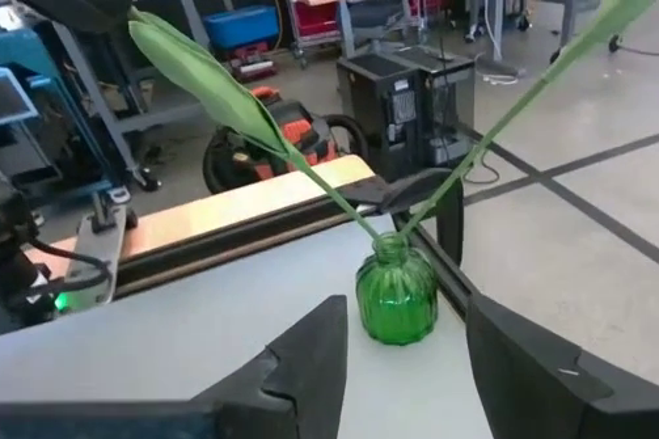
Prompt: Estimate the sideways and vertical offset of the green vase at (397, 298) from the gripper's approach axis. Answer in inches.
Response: It's 0.4 in to the right and 3.8 in down in the gripper's frame.

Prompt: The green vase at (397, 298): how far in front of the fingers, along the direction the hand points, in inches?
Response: I'd say 7.3 in.

